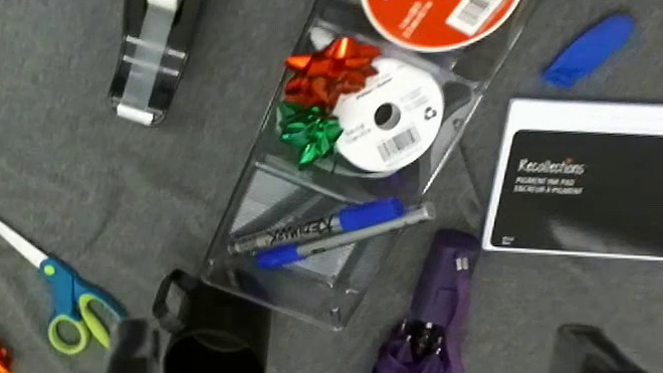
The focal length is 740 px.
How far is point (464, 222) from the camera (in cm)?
59.9
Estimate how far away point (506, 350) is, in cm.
65.9
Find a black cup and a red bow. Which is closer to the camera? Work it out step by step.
Black cup: pixel (217, 323), depth ≈ 57.1 cm
Red bow: pixel (333, 71), depth ≈ 50.0 cm
Compare the depths: 50.0 < 57.1
Closer: red bow
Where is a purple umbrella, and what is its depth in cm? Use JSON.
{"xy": [418, 368], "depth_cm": 64.3}
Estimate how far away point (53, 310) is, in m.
0.705
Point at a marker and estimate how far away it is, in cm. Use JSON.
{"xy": [270, 259], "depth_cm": 61.7}
